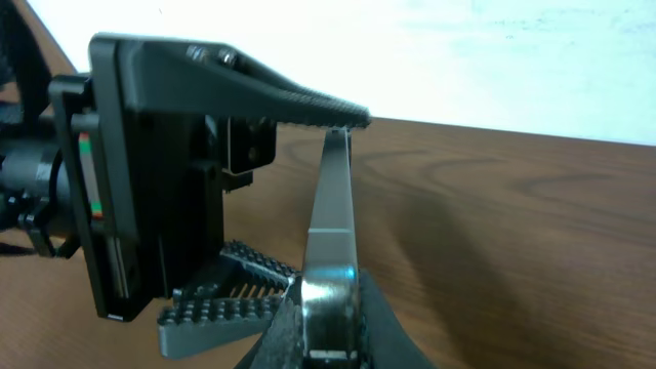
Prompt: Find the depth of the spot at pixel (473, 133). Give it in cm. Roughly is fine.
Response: ~46 cm

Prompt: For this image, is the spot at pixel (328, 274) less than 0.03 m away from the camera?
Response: No

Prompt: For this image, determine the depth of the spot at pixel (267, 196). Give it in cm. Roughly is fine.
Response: ~44 cm

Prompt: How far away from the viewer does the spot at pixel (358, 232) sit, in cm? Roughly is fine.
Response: ~38 cm

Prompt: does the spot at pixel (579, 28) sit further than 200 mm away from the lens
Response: Yes

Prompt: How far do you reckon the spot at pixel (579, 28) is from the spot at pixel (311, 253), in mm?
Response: ~427 mm

